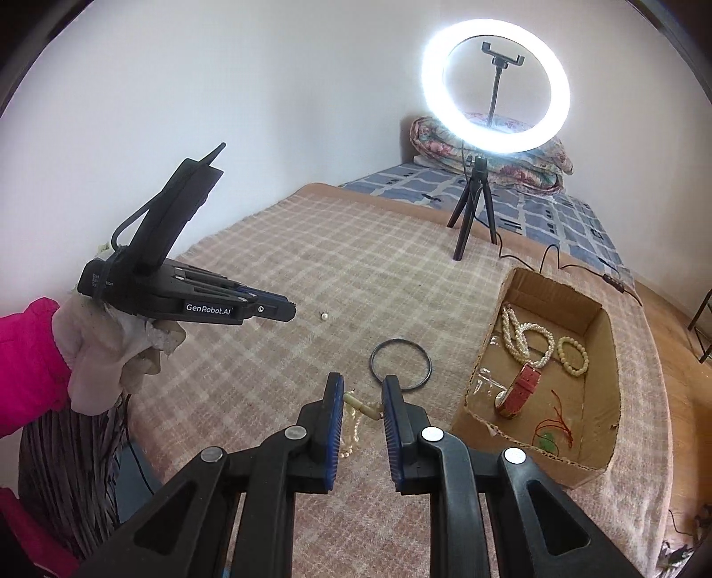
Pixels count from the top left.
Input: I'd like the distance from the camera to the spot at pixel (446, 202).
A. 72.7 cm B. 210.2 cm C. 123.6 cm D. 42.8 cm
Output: A
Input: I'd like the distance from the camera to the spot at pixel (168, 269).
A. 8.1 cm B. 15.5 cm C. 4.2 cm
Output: B
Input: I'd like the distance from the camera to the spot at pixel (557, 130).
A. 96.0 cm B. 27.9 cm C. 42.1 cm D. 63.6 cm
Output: B
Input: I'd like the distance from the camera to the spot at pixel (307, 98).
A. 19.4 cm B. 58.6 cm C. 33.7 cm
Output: B
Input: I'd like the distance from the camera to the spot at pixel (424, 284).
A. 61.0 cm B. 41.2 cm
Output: B
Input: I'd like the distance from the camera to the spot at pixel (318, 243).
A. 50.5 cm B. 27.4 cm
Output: A
